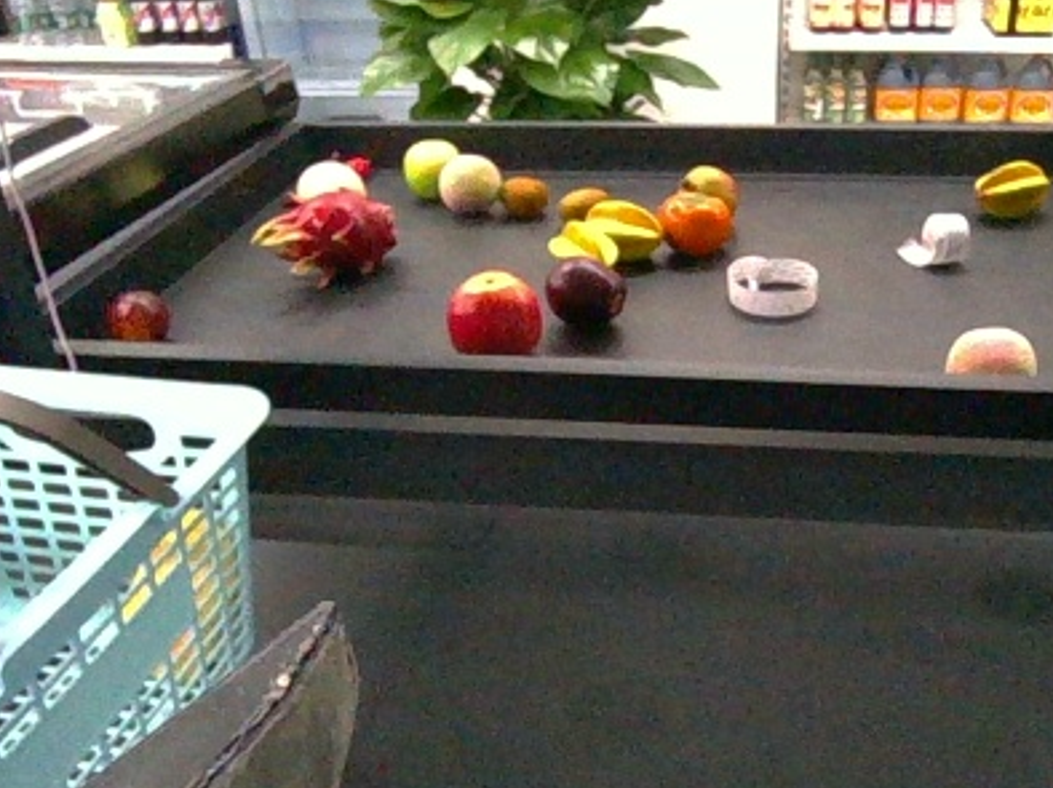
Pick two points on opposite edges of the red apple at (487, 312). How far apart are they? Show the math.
Physical span ≈ 9.0 cm
Opposite edges: (447, 312), (541, 312)
Apparent span = 541 − 447 = 94 px
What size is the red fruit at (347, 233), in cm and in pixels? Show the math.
Physical span ≈ 13.7 cm
Opposite edges: (275, 253), (394, 221)
Apparent span = √((394 − 275)² + (253 − 221)²) = 123 px
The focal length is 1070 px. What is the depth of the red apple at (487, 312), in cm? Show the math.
Depth = focal length × physical span ÷ apparent span = 1070 × 9.0 ÷ 94 = 102.4 cm
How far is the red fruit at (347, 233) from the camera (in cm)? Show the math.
Depth = focal length × physical span ÷ apparent span = 1070 × 13.7 ÷ 123 = 119.2 cm
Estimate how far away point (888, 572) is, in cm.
77.0
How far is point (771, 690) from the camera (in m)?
0.677
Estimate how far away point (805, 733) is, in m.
0.647
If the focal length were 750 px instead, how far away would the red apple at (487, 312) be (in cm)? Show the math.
Depth = focal length × physical span ÷ apparent span = 750 × 9.0 ÷ 94 = 71.8 cm
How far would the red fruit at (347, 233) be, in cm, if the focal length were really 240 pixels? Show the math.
Depth = focal length × physical span ÷ apparent span = 240 × 13.7 ÷ 123 = 26.7 cm
